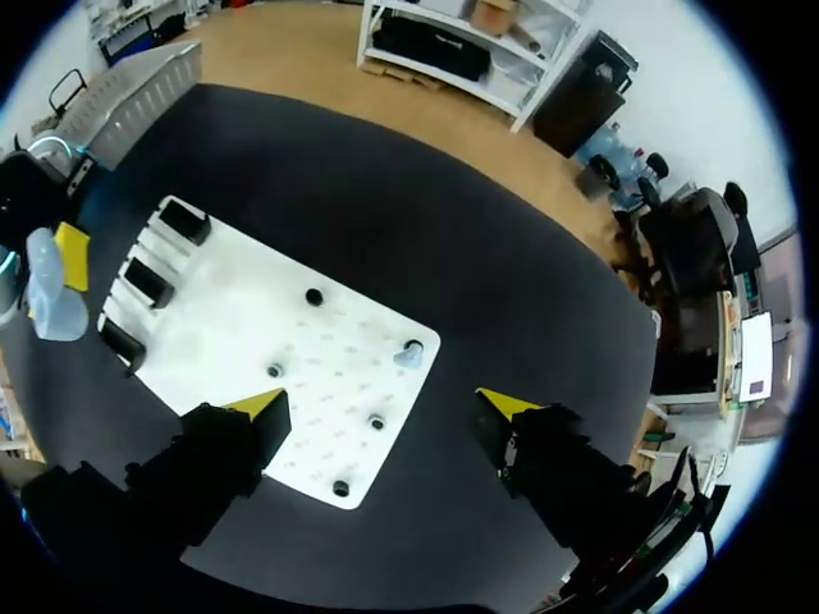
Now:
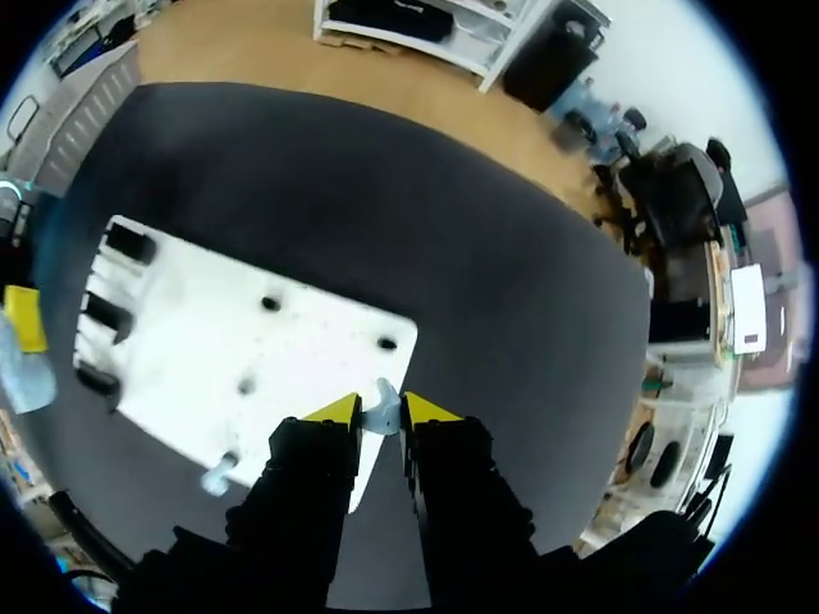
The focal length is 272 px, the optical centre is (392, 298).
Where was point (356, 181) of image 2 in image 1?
[398, 202]
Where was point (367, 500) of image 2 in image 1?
[370, 499]
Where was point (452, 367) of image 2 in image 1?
[466, 378]
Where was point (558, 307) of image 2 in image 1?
[567, 336]
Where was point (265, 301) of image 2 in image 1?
[307, 294]
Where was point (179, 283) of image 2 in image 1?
[224, 267]
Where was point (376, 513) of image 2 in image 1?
[376, 513]
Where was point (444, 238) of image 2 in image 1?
[470, 262]
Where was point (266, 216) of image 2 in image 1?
[315, 222]
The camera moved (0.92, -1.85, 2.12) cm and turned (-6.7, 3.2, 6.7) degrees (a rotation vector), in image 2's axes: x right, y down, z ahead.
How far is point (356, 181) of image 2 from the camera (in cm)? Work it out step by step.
Same point in image 1: (398, 202)
Lens distortion: too large to triangulate
Depth ≈ 20.0 cm
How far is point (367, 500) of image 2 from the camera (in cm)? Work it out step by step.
Same point in image 1: (370, 499)
Lens distortion: too large to triangulate
Depth ≈ 17.2 cm
